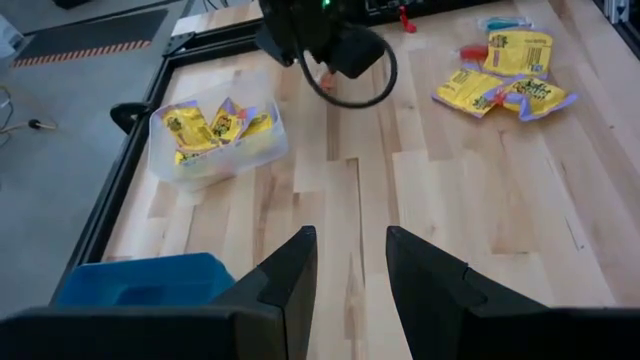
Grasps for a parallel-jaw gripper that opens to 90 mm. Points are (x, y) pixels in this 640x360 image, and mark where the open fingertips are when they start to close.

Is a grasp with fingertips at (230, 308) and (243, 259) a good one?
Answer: No

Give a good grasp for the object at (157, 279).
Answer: [[143, 289], [157, 253]]

